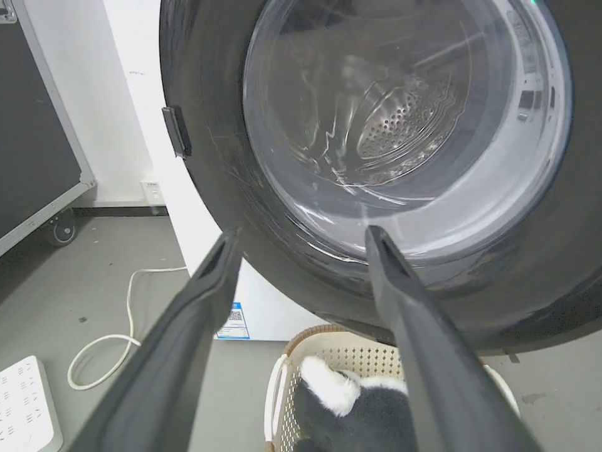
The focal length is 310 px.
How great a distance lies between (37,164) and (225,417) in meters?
0.900

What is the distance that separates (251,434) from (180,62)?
558 millimetres

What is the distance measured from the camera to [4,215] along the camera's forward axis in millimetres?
804

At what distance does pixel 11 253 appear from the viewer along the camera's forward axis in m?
1.044

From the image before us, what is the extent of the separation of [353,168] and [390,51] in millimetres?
156

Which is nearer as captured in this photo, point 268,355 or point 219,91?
point 219,91

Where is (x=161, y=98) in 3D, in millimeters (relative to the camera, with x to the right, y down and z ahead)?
(-173, -156, 375)

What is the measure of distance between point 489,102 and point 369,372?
1.468 ft

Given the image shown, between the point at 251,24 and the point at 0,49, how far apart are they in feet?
2.886

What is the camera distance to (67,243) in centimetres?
105.1

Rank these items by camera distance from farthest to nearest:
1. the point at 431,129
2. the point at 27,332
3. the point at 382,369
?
the point at 27,332 → the point at 382,369 → the point at 431,129

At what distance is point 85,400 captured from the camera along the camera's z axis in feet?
1.932

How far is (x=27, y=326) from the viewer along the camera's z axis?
763 millimetres

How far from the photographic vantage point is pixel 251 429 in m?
0.518

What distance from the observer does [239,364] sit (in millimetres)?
618

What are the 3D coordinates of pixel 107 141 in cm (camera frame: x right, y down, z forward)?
(-64.6, -28.0, 101.7)

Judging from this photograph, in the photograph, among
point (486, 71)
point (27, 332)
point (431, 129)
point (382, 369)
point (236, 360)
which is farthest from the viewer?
point (27, 332)

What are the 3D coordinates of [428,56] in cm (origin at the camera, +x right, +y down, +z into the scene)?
(15.2, -20.2, 35.2)

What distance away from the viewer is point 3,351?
2.310 ft

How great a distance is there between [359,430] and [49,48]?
123.0 centimetres

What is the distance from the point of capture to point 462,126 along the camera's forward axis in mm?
386

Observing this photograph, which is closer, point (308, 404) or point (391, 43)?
point (391, 43)
